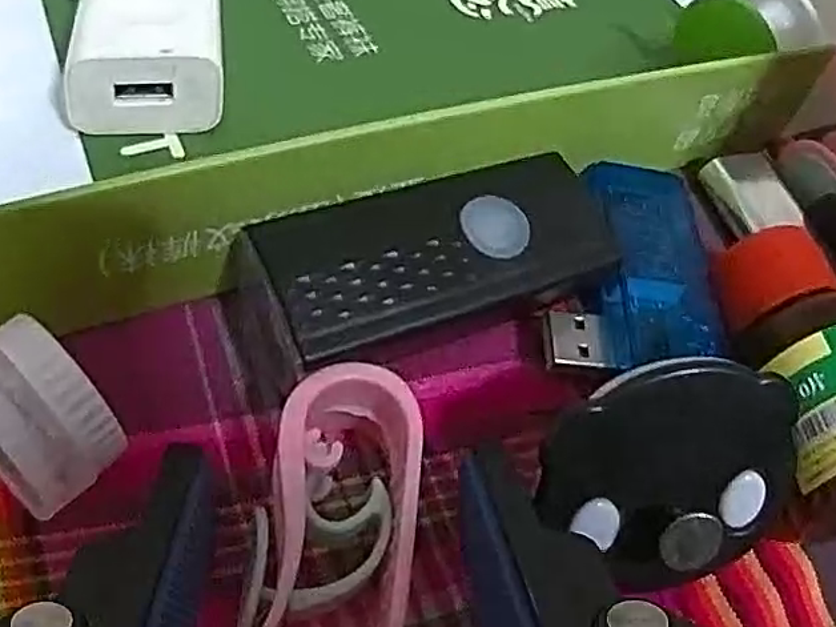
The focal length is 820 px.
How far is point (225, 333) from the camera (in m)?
0.145
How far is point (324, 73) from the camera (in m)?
0.190
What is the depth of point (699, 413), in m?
0.112
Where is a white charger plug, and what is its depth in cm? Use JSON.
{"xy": [141, 60], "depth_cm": 15.6}
